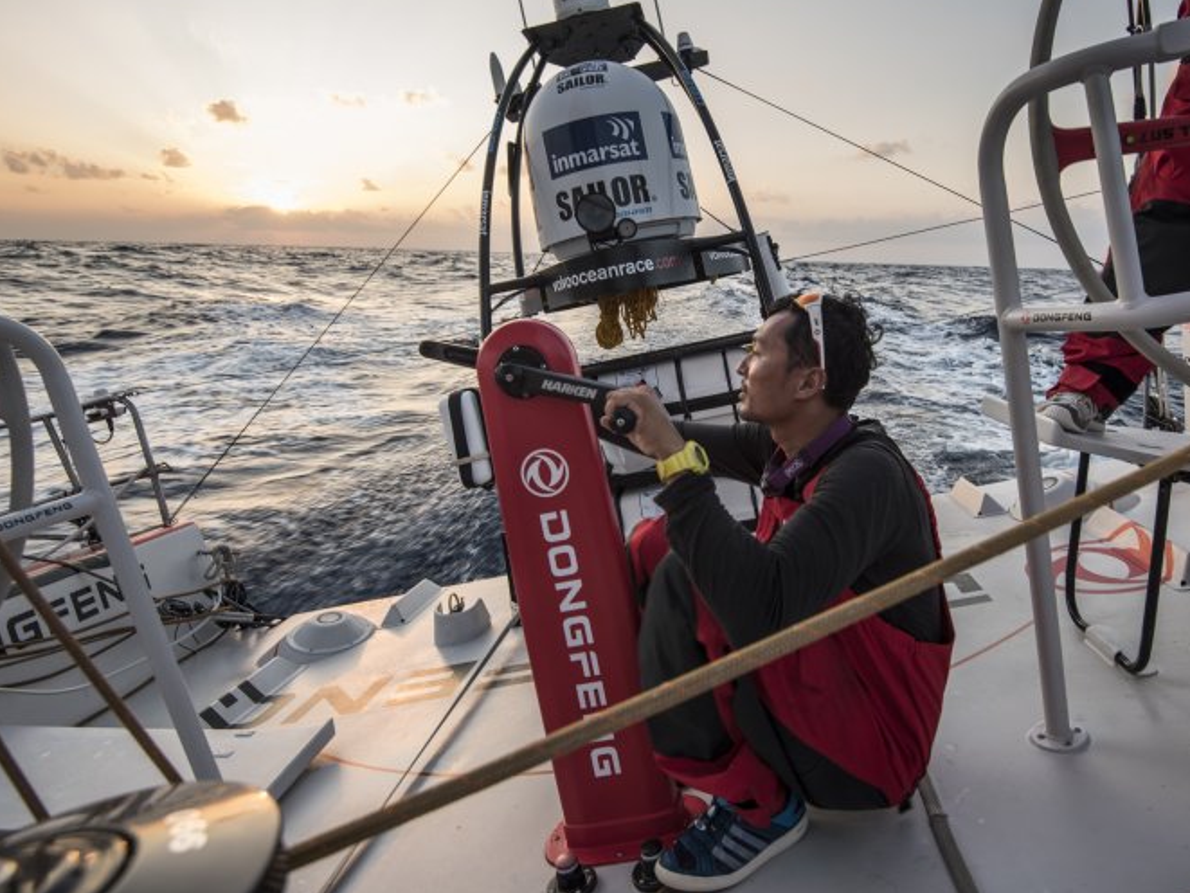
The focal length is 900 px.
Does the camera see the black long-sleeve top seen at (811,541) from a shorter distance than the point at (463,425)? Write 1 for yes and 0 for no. 1
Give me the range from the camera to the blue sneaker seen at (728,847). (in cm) 159.6
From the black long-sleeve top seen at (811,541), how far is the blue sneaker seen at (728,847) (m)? 0.611
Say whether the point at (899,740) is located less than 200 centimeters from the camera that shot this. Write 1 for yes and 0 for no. 1
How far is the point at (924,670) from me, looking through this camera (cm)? 158.4
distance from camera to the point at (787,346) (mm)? 1675
